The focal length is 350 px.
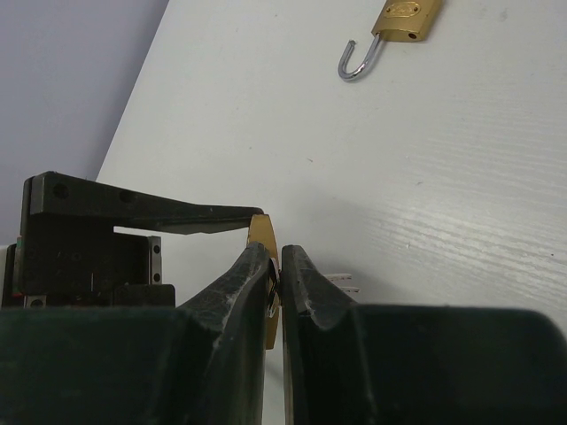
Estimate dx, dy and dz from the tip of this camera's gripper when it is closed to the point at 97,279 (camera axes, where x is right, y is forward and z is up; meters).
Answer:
(-0.101, 0.045, -0.020)

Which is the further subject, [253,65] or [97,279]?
[253,65]

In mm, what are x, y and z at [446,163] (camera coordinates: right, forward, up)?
(116, 243, 33)

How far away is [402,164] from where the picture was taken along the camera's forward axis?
0.869 feet

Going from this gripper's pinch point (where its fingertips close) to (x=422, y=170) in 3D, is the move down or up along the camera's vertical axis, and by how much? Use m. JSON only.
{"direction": "up", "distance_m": 0.047}

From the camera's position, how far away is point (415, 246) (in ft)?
0.790

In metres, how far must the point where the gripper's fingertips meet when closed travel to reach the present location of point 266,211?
0.198

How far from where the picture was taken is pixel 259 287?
104 mm

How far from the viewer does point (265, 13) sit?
1.466 ft

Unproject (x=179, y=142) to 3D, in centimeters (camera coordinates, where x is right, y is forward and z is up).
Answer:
(-14.7, 50.2, 9.7)

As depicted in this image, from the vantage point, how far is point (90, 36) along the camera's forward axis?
0.641 meters

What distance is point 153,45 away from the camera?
67.4 cm

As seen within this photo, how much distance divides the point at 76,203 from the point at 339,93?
0.243 metres

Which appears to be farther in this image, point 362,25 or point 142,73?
point 142,73

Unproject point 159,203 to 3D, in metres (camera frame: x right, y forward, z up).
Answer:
(-0.070, 0.200, 0.004)

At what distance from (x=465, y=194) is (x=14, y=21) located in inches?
28.24

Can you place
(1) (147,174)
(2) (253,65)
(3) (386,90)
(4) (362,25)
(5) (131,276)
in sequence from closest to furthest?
(5) (131,276) < (3) (386,90) < (4) (362,25) < (2) (253,65) < (1) (147,174)

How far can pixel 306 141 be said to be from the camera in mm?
337

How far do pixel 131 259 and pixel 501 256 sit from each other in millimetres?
233

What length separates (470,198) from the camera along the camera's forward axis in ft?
0.742

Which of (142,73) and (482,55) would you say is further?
(142,73)

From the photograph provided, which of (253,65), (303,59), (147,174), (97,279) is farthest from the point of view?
(147,174)

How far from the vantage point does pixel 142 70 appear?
68.3 cm

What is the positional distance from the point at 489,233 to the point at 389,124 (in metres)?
0.116

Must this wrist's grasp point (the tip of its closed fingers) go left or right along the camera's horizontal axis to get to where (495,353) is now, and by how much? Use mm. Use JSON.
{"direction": "right", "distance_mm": 22}

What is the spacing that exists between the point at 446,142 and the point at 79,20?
681 millimetres

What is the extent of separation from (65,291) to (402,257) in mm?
209
